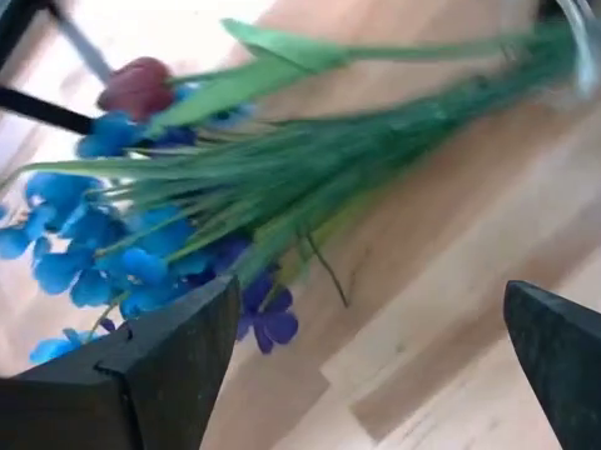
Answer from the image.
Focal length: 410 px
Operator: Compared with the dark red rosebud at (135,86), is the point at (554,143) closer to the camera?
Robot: Yes
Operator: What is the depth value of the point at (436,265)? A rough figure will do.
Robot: About 7 inches
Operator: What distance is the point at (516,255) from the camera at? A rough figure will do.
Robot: About 7 inches
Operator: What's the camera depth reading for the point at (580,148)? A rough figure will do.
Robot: About 6 inches
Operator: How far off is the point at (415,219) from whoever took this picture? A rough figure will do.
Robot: About 8 inches
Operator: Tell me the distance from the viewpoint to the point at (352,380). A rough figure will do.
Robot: About 8 inches
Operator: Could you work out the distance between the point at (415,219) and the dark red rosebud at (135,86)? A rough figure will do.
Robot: About 7 inches
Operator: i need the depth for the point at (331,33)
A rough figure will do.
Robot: About 9 inches
